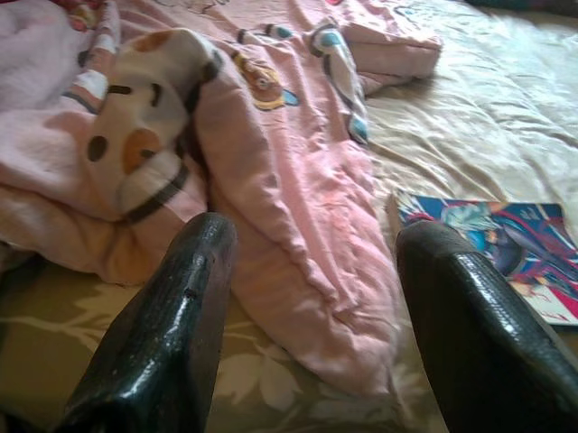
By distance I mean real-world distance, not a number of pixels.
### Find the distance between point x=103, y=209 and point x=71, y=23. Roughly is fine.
Roughly 36 cm.

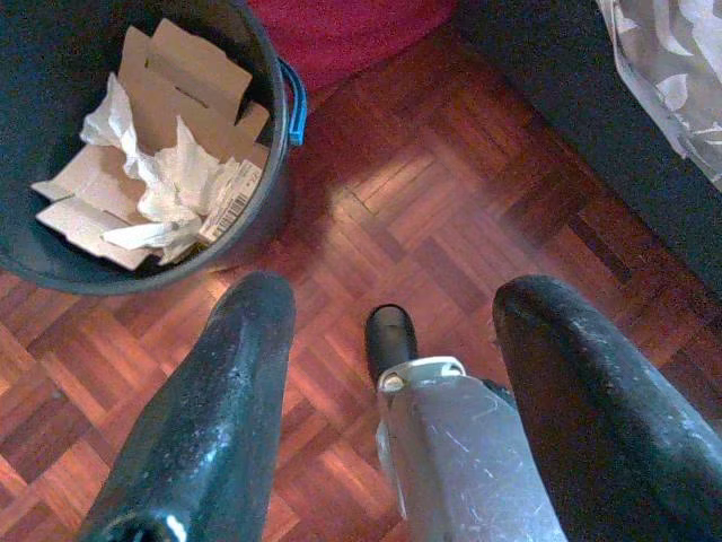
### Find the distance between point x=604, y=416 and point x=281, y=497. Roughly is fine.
Roughly 65 cm.

